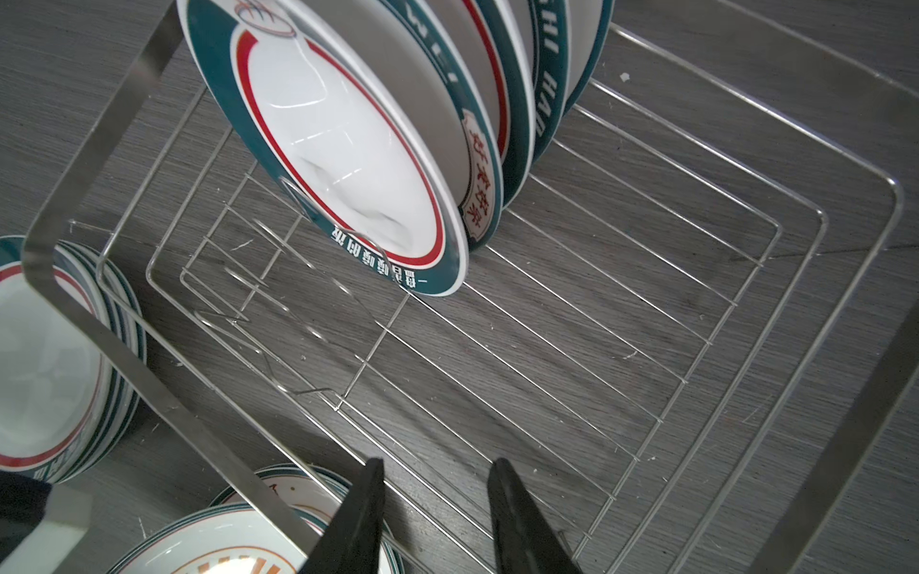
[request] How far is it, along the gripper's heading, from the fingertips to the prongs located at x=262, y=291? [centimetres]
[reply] 19.5 centimeters
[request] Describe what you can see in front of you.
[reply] A silver metal wire rack sits on a dark grey wood-grain surface, with several white plates with teal and red rims at its top. More plates with similar rims are at the left and bottom of the view. My two black gripper fingers show at the bottom edge.
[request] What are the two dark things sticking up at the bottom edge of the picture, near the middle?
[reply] My black gripper fingers
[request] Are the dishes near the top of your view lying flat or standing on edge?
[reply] They are standing on edge, leaning in a row.
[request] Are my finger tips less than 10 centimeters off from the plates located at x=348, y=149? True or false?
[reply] False
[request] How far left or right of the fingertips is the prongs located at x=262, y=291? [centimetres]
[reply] 15.4 centimeters left
